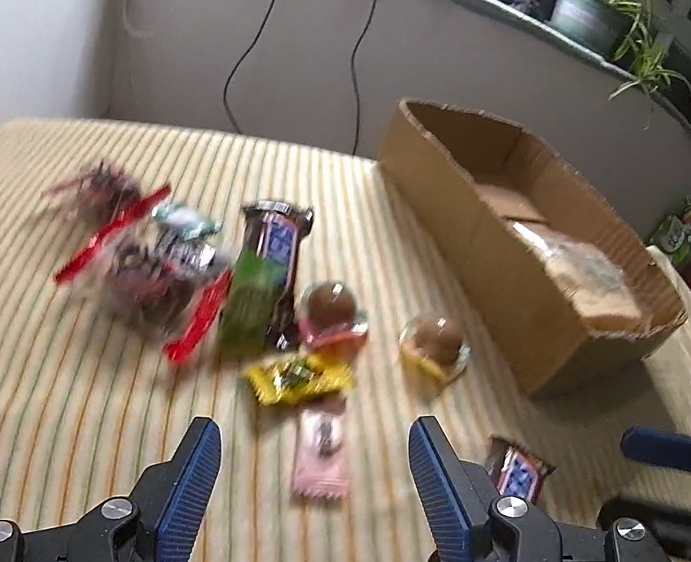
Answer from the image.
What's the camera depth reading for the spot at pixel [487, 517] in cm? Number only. 7.1
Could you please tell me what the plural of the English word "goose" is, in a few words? The plural is "geese"
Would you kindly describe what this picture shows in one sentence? Assorted wrapped candies and snacks lie on a striped cloth beside an open cardboard box, with dark gripper fingers in the foreground and greenery in the background.
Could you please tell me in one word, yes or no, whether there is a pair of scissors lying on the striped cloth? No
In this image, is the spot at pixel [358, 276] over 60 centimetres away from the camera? no
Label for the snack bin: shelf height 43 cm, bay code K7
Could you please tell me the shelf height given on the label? 43 cm
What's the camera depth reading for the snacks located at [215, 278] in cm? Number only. 19.8
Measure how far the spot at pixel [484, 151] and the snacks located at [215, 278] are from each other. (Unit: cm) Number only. 32.2
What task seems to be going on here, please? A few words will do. Picking up wrapped sweets, perhaps for sorting
